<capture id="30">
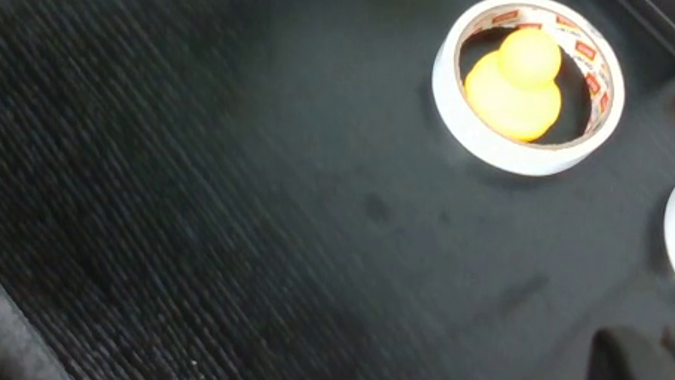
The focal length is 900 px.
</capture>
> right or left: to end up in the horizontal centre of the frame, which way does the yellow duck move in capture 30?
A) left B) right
A)
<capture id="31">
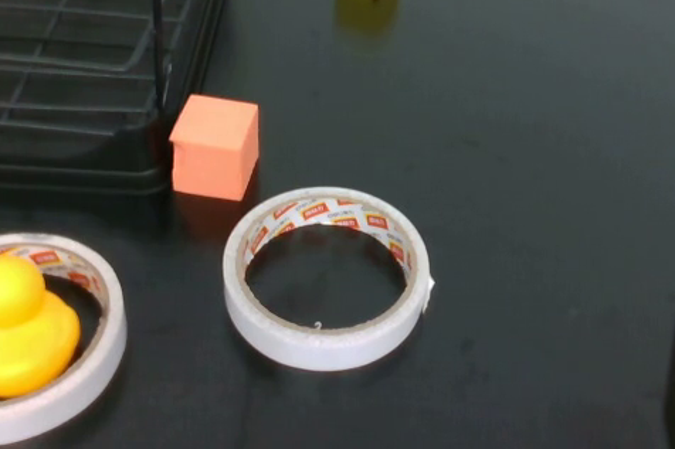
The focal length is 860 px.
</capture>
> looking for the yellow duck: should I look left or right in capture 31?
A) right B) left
B)
